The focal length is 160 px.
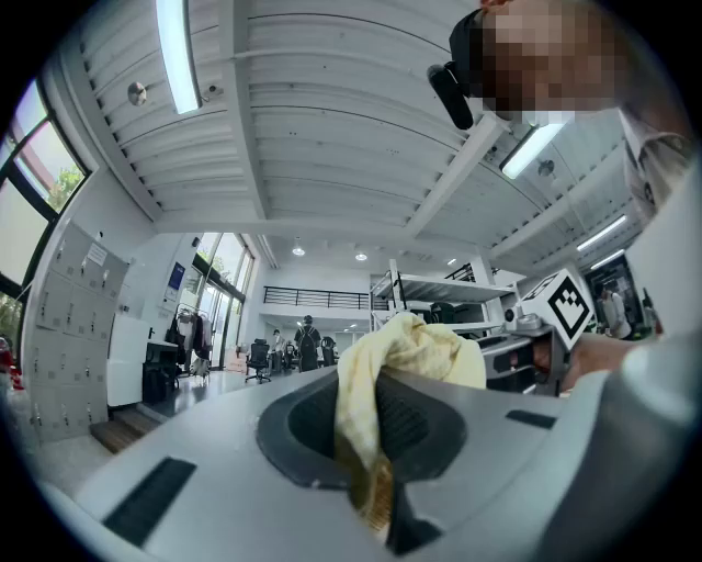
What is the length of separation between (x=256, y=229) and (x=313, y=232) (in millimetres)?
756

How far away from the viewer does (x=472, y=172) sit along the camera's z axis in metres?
1.342

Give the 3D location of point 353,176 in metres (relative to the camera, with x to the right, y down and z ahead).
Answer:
(0.014, -1.094, 1.546)

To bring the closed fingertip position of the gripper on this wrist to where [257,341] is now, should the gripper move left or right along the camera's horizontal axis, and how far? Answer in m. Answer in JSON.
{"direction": "left", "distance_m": 2.745}

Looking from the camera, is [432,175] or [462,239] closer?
[432,175]

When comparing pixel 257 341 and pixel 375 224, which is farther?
pixel 257 341

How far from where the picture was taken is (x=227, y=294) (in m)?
4.605

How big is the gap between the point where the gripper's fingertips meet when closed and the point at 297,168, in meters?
1.875

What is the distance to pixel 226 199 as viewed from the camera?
1.689 metres

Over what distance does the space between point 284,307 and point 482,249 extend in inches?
282.38

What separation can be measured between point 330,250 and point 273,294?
338.0cm

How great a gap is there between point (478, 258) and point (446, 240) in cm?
73.0

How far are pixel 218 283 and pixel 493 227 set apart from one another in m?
6.507

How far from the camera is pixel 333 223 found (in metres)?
2.011

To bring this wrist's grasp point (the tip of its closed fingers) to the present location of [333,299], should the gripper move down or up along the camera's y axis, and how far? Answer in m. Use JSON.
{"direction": "down", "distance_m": 0.789}

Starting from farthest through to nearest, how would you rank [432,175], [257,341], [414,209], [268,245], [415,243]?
1. [268,245]
2. [257,341]
3. [415,243]
4. [414,209]
5. [432,175]

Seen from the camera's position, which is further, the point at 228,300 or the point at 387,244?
the point at 228,300

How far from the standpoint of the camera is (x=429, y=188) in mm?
1625

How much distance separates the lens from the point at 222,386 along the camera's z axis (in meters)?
2.571

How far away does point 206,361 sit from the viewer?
2673 mm

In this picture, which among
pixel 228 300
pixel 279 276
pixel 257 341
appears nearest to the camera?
pixel 257 341

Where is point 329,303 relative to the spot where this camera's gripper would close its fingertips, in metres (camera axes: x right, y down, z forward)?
(-1.057, 0.987, 7.376)

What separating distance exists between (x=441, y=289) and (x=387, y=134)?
1.540 m

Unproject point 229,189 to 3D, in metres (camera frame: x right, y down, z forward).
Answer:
(-1.467, -1.099, 1.551)

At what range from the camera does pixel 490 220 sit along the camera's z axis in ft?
6.400

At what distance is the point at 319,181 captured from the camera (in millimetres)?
1600

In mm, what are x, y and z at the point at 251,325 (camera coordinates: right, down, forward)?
(-3984, 1765, 5816)
